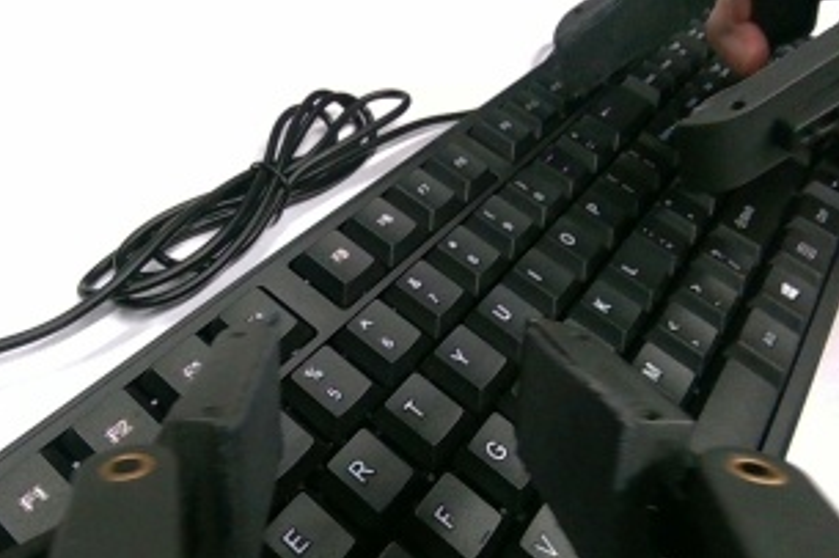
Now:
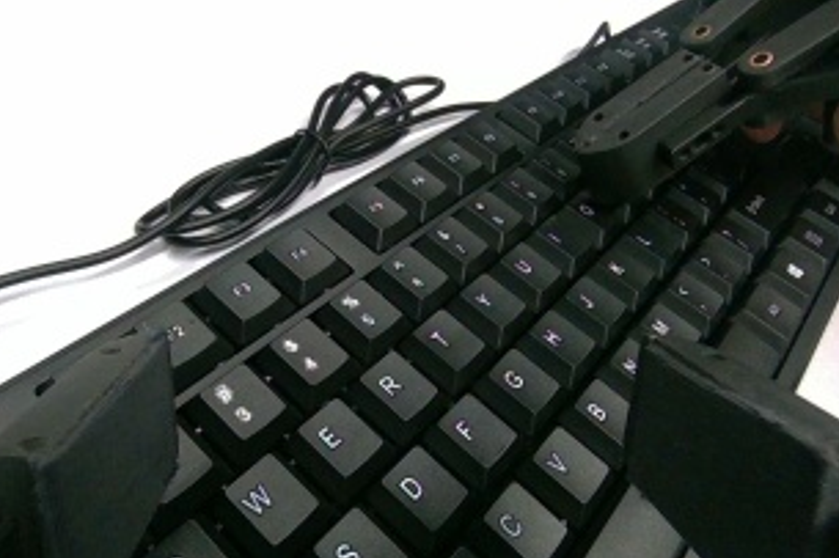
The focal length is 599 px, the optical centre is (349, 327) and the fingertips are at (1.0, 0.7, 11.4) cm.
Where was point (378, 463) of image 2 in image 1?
out of view
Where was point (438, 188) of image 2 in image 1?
[407, 227]
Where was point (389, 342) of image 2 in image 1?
[358, 417]
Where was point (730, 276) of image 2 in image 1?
[722, 303]
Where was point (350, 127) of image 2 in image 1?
[312, 154]
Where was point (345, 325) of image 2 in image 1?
[309, 402]
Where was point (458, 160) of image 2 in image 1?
[427, 192]
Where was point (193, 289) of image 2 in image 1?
[141, 371]
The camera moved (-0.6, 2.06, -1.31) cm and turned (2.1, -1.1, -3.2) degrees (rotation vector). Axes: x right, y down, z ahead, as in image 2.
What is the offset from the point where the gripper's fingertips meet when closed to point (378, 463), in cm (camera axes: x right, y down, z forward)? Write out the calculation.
In image 1: out of view, so can't triangulate
Estimated depth ≈ 12.3 cm
Right of the camera = (x − centre x) × depth ÷ focal length = (378 − 349) × 12.3 ÷ 599 = 0.6 cm
Down from the camera = (y − centre y) × depth ÷ focal length = (463 − 327) × 12.3 ÷ 599 = 2.8 cm
Offset = (right, down, depth) − fingertips = (0.6, 2.8, 12.3) − (1.0, 0.7, 11.4) = (-0.4, 2.1, 0.9) cm
If I closed now, would that point be between the fingertips? no
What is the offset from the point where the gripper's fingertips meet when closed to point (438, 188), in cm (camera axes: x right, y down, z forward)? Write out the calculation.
In image 1: (407, 227)
Lens distortion: small
With the camera's turn undone = (407, 227) rotated by (-2.1, 1.1, 3.2) degrees = (423, 253)
Shift in y = 253 − 188 = 65 px
Pixels from centre = 253 − 327 = -74 px
Depth = (focal length × move down − pixels from centre × move ahead) ÷ shift = (599 × 2.06 − (-74) × (-1.31)) ÷ 65 = (1233.94 − 96.94) ÷ 65 = 1137 ÷ 65 = 17.5 cm
Right of the camera = (x − centre x) × depth ÷ focal length = (438 − 349) × 17.5 ÷ 599 = 2.6 cm
Down from the camera = (y − centre y) × depth ÷ focal length = (188 − 327) × 17.5 ÷ 599 = -4.1 cm
Offset = (right, down, depth) − fingertips = (2.6, -4.1, 17.5) − (1.0, 0.7, 11.4) = (1.6, -4.8, 6.1) cm
If I closed now, would that point be between the fingertips? no
